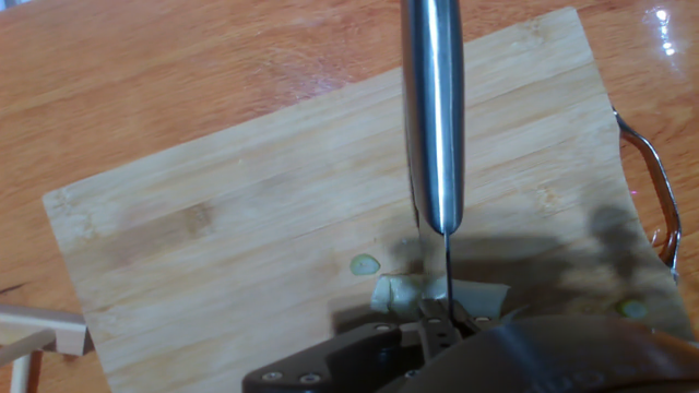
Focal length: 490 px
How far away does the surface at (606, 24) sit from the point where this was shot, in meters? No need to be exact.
It's roughly 0.31 m from the lens.
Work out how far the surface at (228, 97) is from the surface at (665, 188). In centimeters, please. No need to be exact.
The distance is about 28 cm.
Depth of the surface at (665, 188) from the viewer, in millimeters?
Estimated at 306 mm.
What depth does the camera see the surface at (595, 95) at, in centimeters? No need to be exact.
Estimated at 29 cm.
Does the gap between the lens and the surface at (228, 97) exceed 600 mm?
No
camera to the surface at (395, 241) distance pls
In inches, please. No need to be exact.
12 in from the camera.
